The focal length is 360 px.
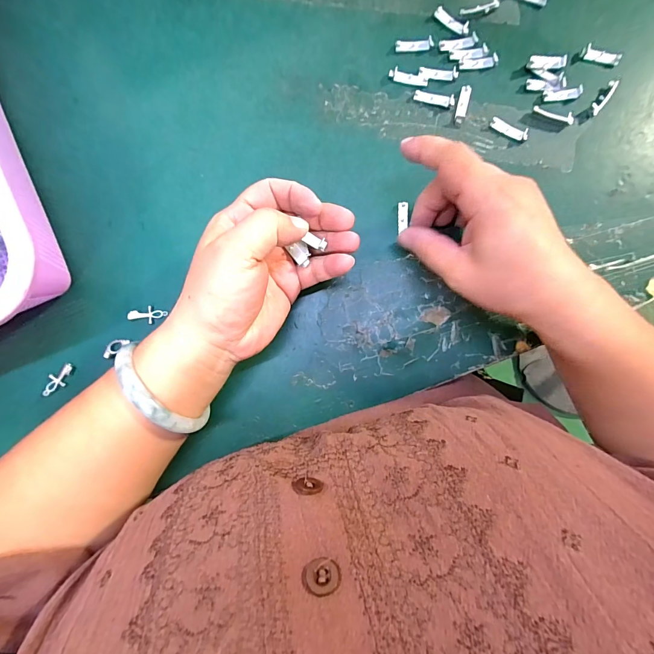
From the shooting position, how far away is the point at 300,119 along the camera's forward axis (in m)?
0.277

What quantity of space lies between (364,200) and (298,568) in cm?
23.7

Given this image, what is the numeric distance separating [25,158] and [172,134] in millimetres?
113

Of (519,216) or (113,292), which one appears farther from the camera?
(113,292)

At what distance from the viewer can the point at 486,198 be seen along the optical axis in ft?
0.626

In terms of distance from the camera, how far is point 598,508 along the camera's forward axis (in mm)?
141

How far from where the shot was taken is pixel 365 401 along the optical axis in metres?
0.268

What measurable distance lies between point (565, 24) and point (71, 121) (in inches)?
15.36

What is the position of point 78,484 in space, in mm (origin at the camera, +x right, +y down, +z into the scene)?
(-137, 87, 197)

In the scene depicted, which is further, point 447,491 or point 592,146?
point 592,146

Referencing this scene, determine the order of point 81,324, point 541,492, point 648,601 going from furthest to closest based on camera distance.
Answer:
point 81,324 > point 541,492 > point 648,601

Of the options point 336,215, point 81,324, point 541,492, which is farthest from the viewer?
point 81,324

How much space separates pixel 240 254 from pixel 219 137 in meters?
0.149

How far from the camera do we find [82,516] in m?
0.200

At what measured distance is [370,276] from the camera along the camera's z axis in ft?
0.889

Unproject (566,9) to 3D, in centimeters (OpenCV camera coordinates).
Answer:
(18.5, -24.5, 27.7)

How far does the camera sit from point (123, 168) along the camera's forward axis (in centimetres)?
27.8

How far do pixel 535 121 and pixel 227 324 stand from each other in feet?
0.904

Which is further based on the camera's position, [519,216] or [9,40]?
[9,40]

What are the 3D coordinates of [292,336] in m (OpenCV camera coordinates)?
(-0.026, 0.008, 0.270)

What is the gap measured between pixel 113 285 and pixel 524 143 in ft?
1.085

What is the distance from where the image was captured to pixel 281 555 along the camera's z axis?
145 millimetres

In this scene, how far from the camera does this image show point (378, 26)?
0.913 ft
